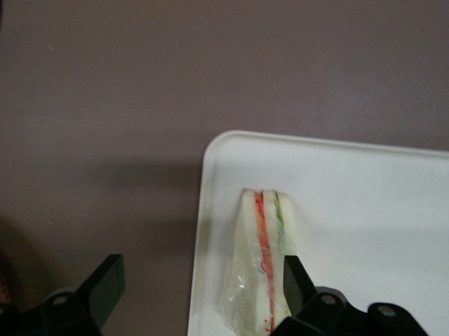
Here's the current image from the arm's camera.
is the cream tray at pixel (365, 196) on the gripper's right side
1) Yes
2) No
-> 1
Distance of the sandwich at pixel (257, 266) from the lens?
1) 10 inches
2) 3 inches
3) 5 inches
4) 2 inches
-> 1
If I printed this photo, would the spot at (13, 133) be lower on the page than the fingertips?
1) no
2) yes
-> 1
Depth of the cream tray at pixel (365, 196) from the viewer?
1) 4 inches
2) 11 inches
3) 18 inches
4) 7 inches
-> 2
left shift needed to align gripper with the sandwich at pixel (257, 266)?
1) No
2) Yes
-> 1
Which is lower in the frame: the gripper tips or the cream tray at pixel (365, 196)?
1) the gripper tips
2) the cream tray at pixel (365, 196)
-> 1
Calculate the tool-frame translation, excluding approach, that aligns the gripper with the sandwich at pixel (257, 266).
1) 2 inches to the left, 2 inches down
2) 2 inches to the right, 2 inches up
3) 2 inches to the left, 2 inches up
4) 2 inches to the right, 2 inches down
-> 4
